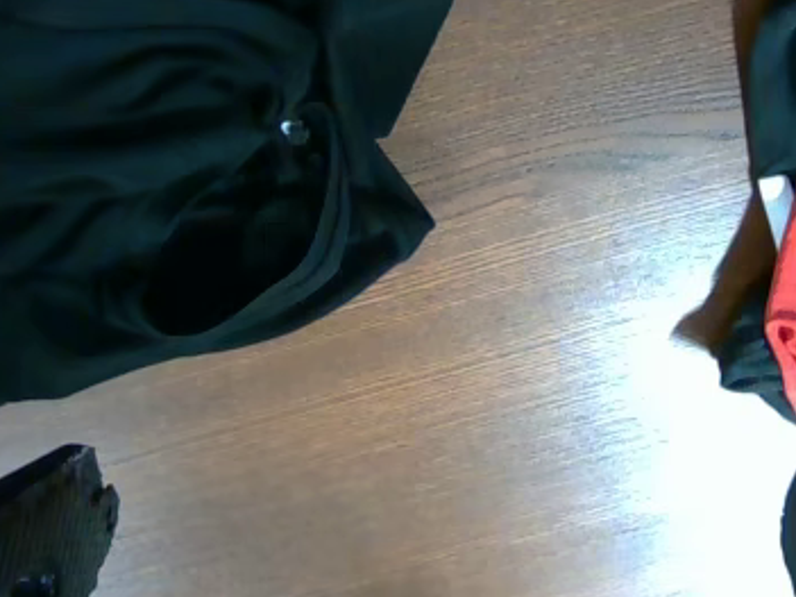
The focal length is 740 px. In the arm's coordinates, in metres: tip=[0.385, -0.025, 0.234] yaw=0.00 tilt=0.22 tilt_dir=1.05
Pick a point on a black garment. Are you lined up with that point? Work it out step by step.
Black garment: pixel (66, 187)
Going straight down, the gripper lands at: (389, 171)
Gap right in the picture: about -0.129 m
Gap up in the picture: about -0.002 m
Picture right, in the arm's axes = (cos(yaw), sin(yaw)) = (cos(0.00), sin(0.00)) = (1.000, 0.000)
Picture up, in the arm's axes = (-sin(yaw), cos(yaw)) = (0.000, 1.000)
Move = gap right * picture right + gap up * picture up = -0.129 * (1.000, 0.000) + (-0.002) * (0.000, 1.000) = (-0.129, -0.002) m
Target = tip + move = (0.385, -0.025) + (-0.129, -0.002) = (0.256, -0.027) m
Distance to move = sqrt((-0.129)^2 + (-0.002)^2) = 0.129 m
Lined up (within 0.02 m)? 0.129 >= 0.02, so no
